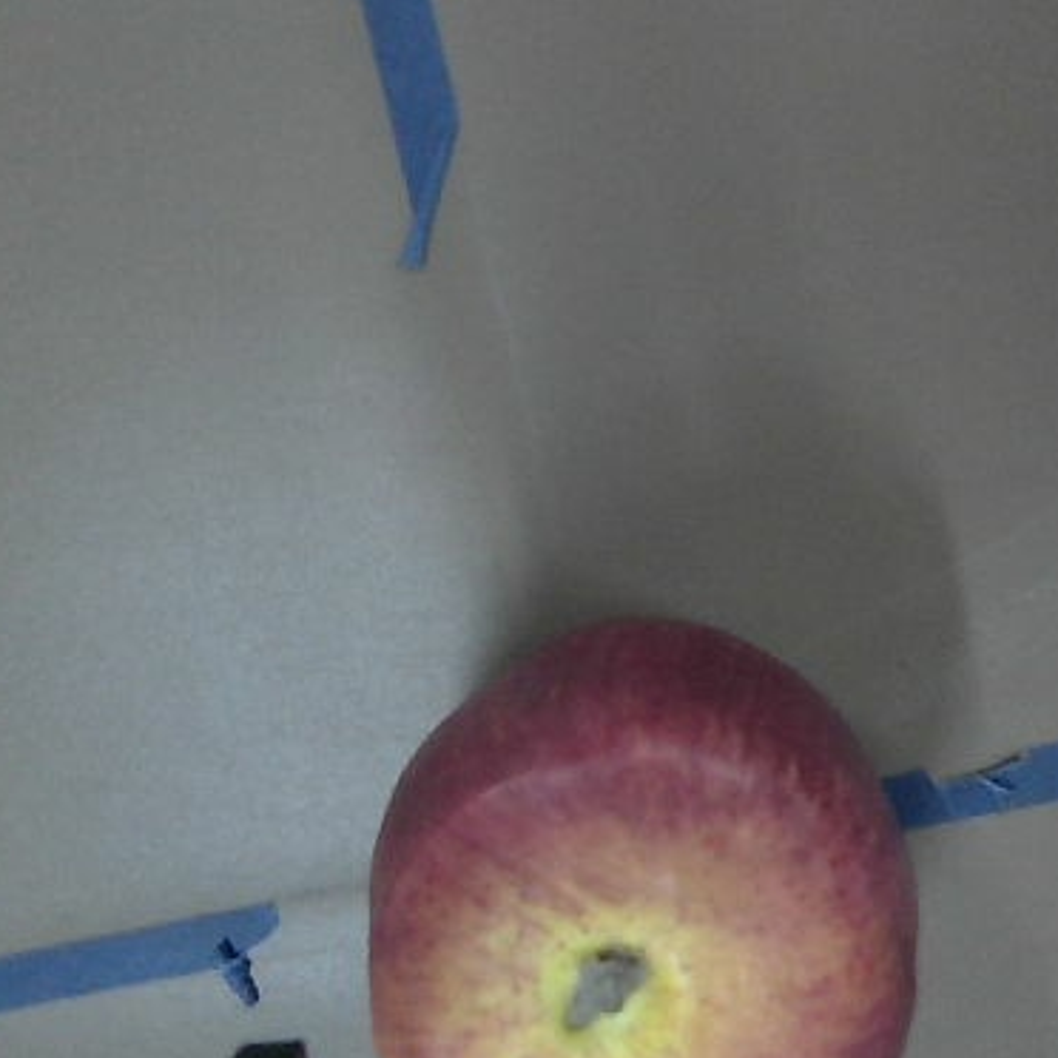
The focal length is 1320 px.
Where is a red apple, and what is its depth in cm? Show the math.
Location: (647, 931)
Edge pixels: (371, 928), (917, 928)
Apparent size = 917 - 371 = 546 px
Physical size ≈ 6.7 cm
Distance = focal length · physical size / apparent size = 1320 · 6.7 / 546 = 16.2 cm
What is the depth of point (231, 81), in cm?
19.2
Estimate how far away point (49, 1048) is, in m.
0.229
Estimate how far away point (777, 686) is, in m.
0.178
